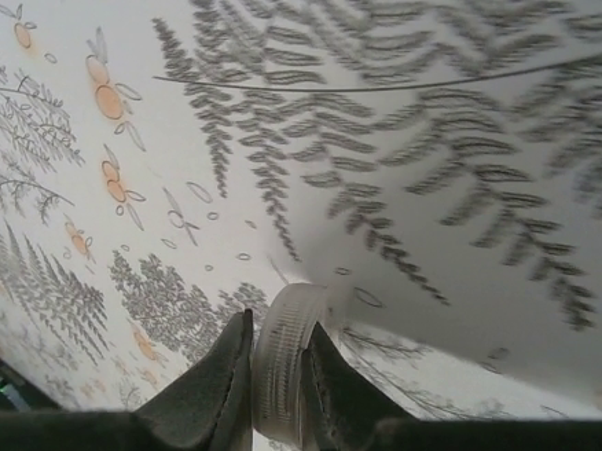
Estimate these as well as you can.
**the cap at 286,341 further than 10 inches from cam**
No

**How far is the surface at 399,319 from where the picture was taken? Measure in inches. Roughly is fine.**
5

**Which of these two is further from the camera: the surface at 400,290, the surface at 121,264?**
surface at 121,264

